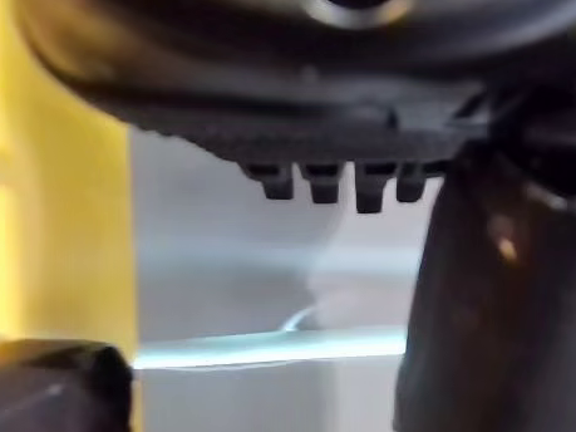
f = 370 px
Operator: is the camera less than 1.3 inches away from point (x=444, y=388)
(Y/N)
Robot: N
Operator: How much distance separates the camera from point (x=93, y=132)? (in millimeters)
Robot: Looks like 121 millimeters.
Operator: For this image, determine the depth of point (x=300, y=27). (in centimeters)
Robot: I'd estimate 5.0 centimeters.
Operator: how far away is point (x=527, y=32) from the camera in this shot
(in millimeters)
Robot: 45 millimeters.
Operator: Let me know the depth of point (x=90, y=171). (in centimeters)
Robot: Roughly 12.1 centimeters from the viewpoint.
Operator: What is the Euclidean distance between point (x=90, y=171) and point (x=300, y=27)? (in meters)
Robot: About 0.093 meters apart.
